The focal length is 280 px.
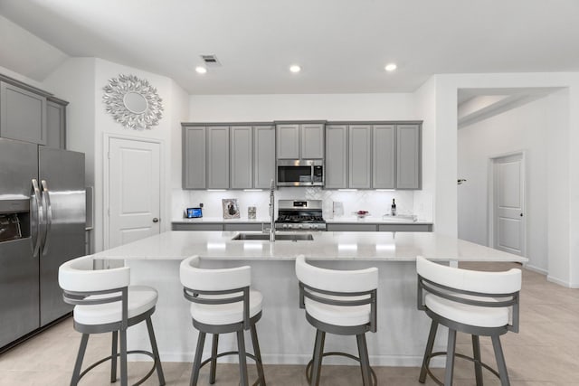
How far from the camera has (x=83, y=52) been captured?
3.41 m

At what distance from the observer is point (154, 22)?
2.80m

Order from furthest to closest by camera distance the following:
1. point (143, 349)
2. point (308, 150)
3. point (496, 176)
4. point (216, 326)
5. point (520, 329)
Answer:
point (496, 176), point (308, 150), point (520, 329), point (143, 349), point (216, 326)

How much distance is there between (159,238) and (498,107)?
235 inches

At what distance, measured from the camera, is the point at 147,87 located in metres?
3.91

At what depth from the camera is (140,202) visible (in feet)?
12.7

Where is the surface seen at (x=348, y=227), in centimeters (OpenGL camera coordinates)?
(89, -52, -426)

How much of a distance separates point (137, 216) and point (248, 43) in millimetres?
2645

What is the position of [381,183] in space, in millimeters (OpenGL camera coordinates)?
(1455, 143, -4484)

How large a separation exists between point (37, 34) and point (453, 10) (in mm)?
4237

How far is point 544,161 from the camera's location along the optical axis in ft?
15.1

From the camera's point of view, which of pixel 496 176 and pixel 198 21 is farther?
pixel 496 176

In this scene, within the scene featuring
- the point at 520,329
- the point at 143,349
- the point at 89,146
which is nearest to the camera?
the point at 143,349

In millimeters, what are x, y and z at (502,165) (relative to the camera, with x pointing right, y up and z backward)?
(4184, 533, -5559)

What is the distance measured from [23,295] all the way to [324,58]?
3907 millimetres

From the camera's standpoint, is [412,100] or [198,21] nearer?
[198,21]

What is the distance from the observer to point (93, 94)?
352cm

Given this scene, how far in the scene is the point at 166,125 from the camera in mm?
4125

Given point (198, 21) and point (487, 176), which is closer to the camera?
point (198, 21)

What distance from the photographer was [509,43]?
10.5 feet

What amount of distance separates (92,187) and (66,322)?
1.52 metres

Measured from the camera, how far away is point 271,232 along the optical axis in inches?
92.0

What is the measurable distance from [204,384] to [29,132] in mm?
3052
